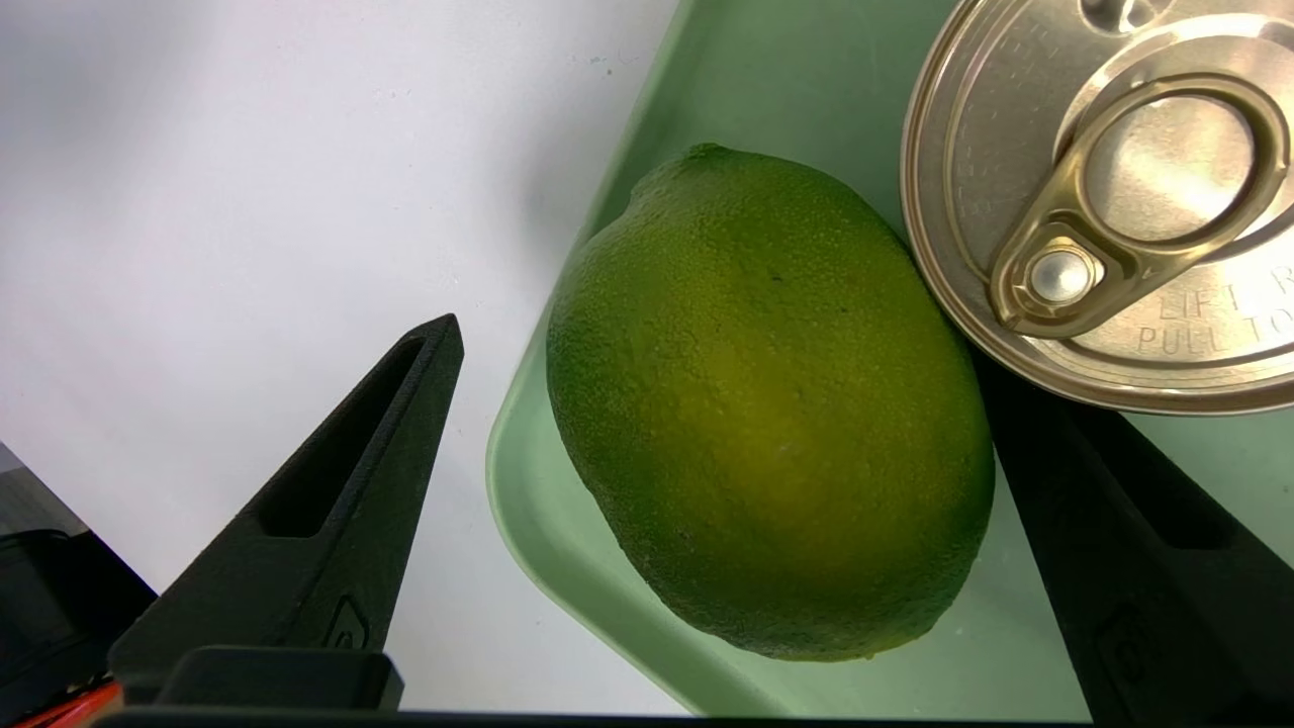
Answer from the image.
[INFO] closer one (the green fruit, the pale green tray): green fruit
[INFO] the green fruit aperture needed (m): 0.051
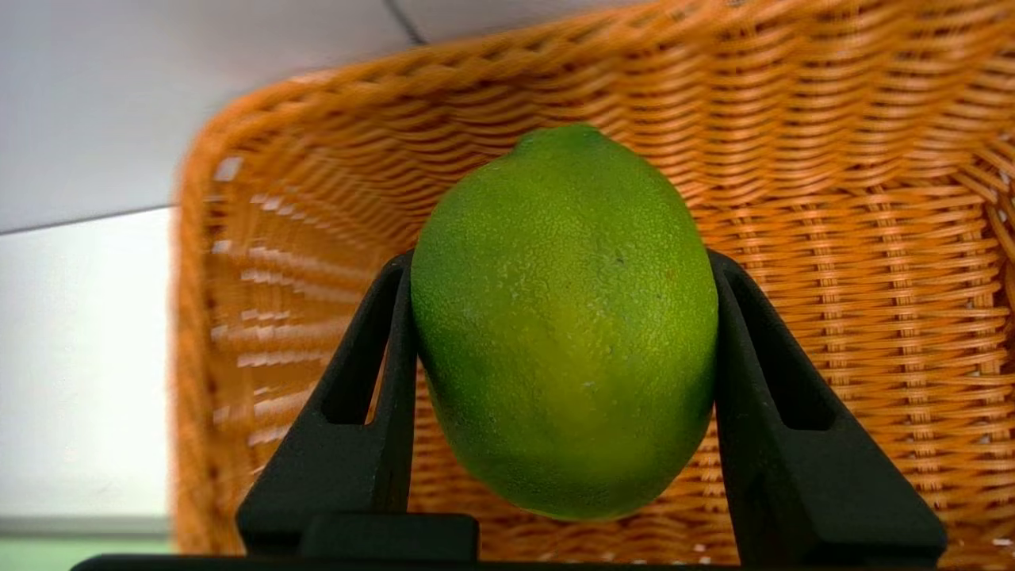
[INFO] closer one (the orange basket, the green fruit): green fruit
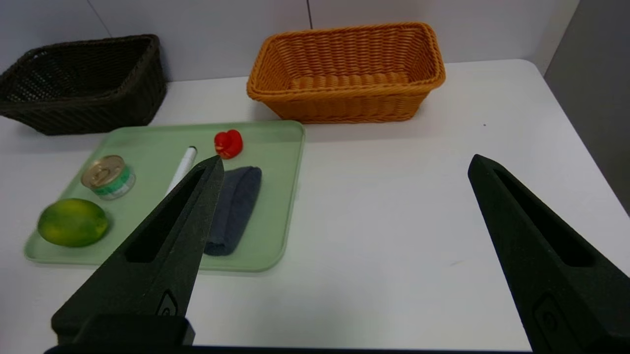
[INFO] closer one (the can, the fruit at (73, 222)): fruit
